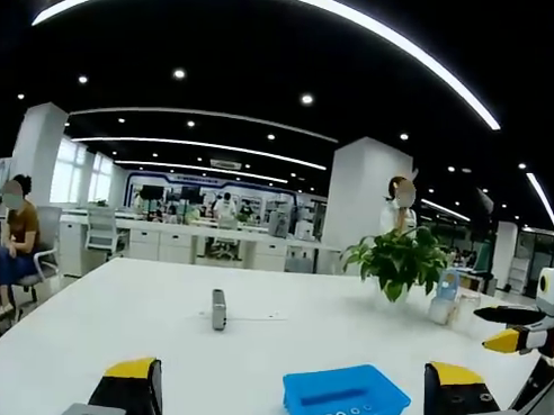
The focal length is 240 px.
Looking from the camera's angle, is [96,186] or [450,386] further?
[96,186]

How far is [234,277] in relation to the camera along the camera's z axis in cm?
98.6

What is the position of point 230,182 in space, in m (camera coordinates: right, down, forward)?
(-1.118, -0.611, 5.625)

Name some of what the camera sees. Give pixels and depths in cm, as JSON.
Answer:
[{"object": "container", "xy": [346, 403], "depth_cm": 26.9}]

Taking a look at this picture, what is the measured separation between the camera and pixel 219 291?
578 millimetres

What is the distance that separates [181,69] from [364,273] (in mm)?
3095

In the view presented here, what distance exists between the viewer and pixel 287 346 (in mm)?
458

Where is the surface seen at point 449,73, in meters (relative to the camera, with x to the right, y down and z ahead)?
(1.322, -1.169, 1.312)

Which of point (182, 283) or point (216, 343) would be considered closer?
point (216, 343)

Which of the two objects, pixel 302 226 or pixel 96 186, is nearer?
pixel 302 226

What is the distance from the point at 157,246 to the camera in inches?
95.82

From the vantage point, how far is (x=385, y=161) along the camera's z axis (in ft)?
10.114

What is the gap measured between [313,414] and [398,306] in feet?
2.125

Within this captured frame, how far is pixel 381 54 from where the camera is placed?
179.7cm

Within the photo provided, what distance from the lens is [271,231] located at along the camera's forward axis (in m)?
3.596

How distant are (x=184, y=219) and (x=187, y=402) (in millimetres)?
5478

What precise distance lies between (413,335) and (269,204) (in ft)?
16.801

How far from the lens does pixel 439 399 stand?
50 millimetres
